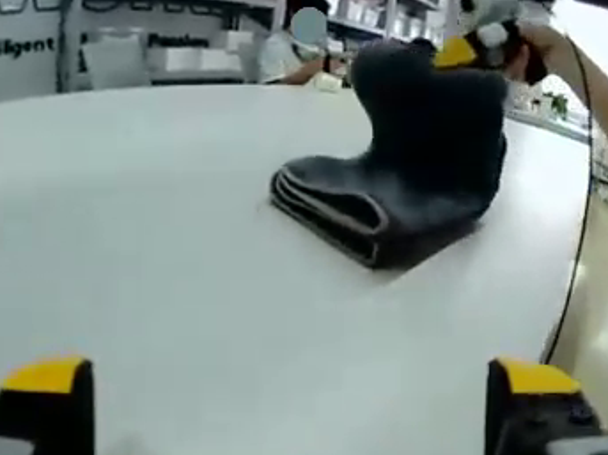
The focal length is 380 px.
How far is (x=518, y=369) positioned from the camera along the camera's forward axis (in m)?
0.099

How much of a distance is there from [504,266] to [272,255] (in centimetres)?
20.5

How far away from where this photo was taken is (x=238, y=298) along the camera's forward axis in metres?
0.232

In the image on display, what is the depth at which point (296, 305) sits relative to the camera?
23.3 cm

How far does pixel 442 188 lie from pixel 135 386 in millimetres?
329

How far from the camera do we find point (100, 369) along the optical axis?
0.523 feet

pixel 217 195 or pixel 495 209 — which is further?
pixel 495 209

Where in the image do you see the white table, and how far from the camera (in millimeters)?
(103,250), 253 millimeters

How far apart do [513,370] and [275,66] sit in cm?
186.1

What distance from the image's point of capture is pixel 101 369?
15.9 cm

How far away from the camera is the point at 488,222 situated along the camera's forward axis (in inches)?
15.25

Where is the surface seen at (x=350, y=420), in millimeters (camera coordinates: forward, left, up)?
(158, -21, -91)

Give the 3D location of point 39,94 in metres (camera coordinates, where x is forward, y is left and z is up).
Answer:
(2.003, 1.857, 0.881)

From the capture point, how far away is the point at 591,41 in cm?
380.7

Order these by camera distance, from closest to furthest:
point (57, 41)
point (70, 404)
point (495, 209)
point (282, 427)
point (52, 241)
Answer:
1. point (70, 404)
2. point (282, 427)
3. point (52, 241)
4. point (495, 209)
5. point (57, 41)

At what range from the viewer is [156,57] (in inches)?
86.25

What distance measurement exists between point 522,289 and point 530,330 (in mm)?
56

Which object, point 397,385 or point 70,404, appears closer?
point 70,404
